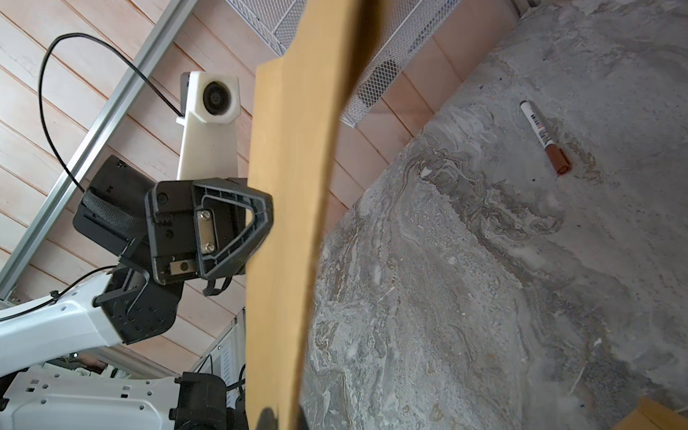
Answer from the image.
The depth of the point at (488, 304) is 38.2 cm.
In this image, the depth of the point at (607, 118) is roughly 42.3 cm.
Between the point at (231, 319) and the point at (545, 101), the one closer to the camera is the point at (545, 101).
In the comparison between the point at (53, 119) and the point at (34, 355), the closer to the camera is the point at (34, 355).
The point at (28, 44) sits 45.1 cm from the camera.
